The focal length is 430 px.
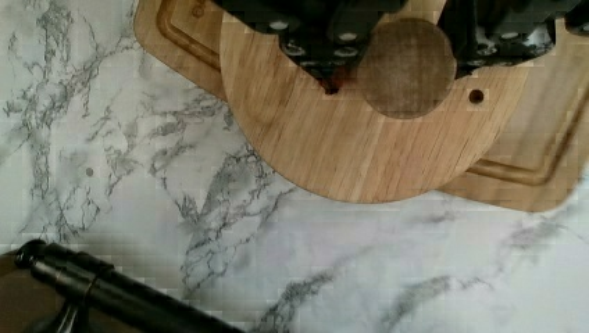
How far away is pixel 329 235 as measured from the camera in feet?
0.972

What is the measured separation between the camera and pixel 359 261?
0.967 ft

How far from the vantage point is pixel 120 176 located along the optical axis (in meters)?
0.315

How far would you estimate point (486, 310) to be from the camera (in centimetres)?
28.6

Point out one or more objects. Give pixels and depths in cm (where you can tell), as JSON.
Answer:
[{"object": "lid", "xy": [347, 151]}, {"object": "darker round knob", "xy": [406, 67]}, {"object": "board", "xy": [549, 139], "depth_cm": 25.9}]

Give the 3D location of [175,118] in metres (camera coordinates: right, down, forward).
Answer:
(-0.089, -0.031, 0.304)

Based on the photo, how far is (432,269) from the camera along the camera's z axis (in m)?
0.289

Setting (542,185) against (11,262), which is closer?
(542,185)

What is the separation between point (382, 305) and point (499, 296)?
0.077 m

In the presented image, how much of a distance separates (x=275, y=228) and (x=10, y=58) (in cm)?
23.6

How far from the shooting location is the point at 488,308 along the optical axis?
286mm

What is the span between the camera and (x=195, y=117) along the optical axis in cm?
30.2

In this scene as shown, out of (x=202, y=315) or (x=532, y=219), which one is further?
(x=532, y=219)

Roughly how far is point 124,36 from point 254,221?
0.525 feet

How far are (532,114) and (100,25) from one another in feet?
0.965

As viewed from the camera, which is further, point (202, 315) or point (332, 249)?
point (332, 249)

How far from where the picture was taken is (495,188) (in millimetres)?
264

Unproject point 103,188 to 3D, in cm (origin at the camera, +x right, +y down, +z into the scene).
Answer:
(-14.6, 1.9, 31.8)
